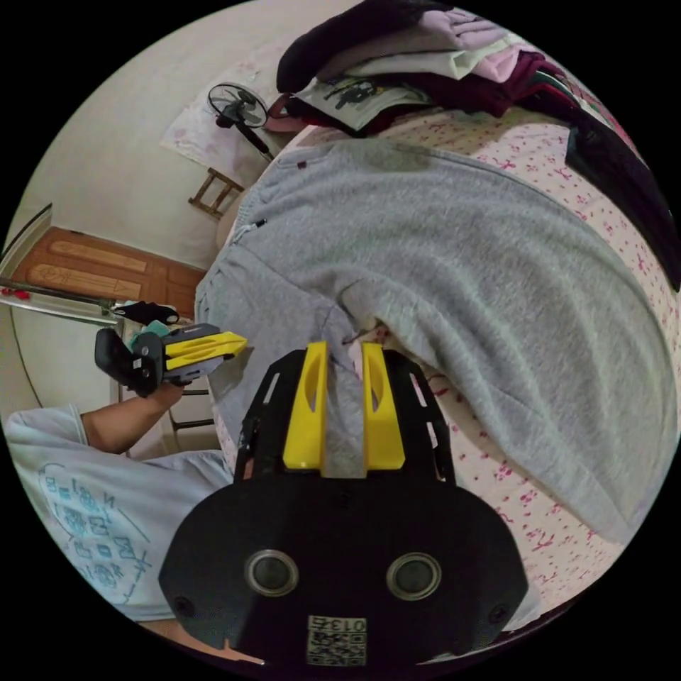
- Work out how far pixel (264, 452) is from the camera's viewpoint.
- 61 millimetres
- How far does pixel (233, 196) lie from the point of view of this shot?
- 1272 millimetres
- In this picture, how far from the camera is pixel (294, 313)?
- 243 millimetres
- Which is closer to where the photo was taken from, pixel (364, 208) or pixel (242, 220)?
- Pixel (364, 208)
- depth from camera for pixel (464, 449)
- 148 millimetres
